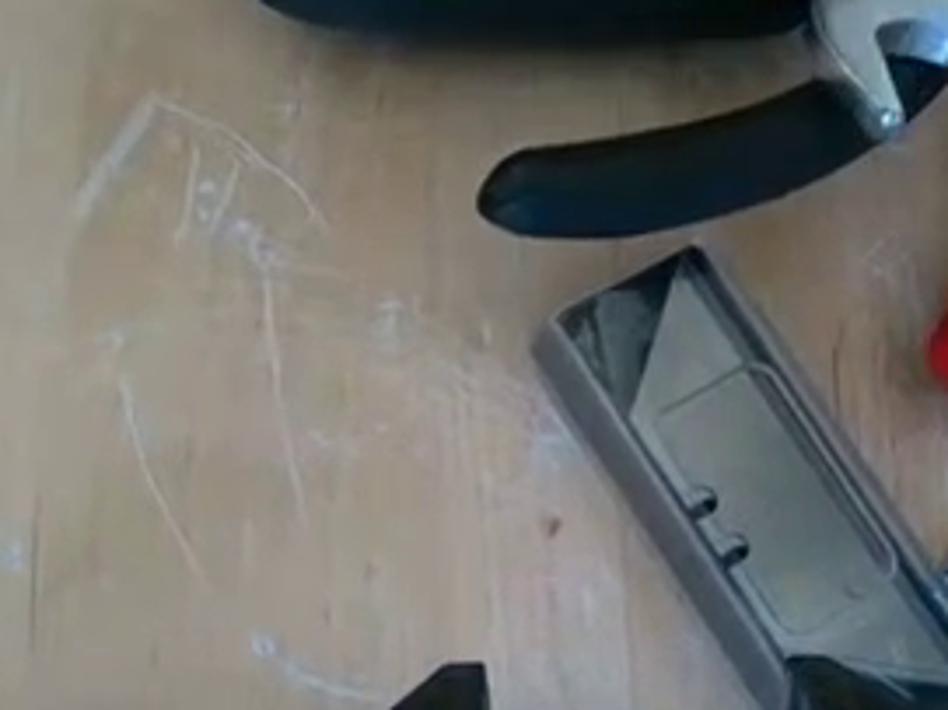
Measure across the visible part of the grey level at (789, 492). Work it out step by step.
True span ≈ 2.6 cm
Opposite edges: (675, 572), (853, 448)
Apparent span = √((853 − 675)² + (572 − 448)²) = 217 px
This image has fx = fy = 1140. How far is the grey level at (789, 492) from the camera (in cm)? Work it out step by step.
Distance = focal length × true span ÷ apparent span = 1140 × 2.6 ÷ 217 = 13.7 cm
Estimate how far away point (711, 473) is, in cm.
13.2
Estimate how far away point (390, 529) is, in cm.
13.0
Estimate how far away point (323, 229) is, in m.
0.137
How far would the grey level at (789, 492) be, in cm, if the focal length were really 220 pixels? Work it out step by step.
Distance = focal length × true span ÷ apparent span = 220 × 2.6 ÷ 217 = 2.6 cm
